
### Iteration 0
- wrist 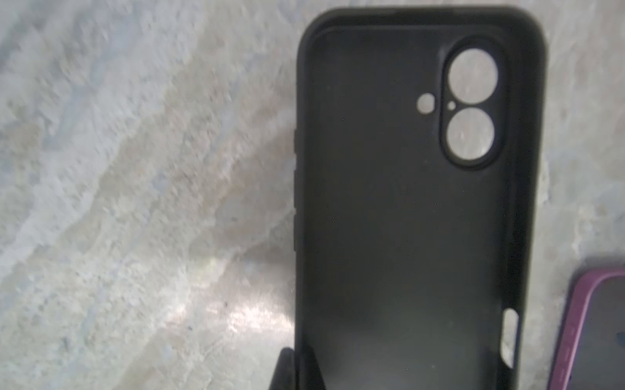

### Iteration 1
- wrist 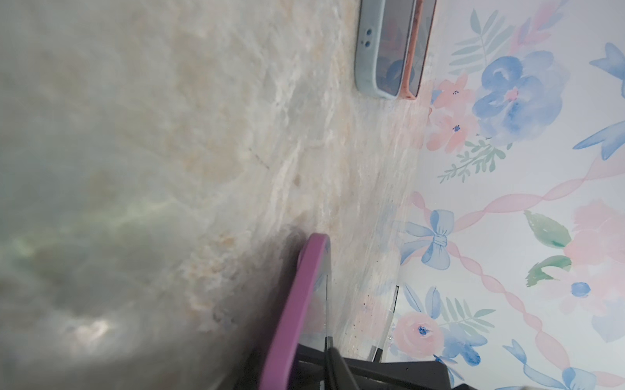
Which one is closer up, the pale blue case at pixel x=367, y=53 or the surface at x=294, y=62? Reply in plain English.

Closer: the surface at x=294, y=62

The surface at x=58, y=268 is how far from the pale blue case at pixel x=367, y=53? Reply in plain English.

Just about 136mm.

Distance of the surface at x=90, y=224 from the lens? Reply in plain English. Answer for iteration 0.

109mm, roughly.

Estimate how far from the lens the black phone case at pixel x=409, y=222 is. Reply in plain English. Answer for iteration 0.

Looks like 120mm.

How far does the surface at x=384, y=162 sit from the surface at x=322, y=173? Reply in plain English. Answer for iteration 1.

140mm or so.

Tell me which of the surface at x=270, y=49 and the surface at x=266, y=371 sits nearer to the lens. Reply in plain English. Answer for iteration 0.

The surface at x=270, y=49.

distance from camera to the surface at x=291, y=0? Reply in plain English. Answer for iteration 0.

About 112mm.

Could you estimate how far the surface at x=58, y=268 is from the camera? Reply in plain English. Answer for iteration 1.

About 37mm.

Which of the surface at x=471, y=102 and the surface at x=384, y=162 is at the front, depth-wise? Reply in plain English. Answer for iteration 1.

The surface at x=384, y=162 sits closer.

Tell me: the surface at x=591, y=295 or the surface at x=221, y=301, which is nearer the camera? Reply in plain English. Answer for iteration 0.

the surface at x=221, y=301

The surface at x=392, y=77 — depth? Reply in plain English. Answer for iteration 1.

About 167mm.

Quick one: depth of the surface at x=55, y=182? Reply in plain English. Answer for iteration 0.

Roughly 105mm from the viewpoint.

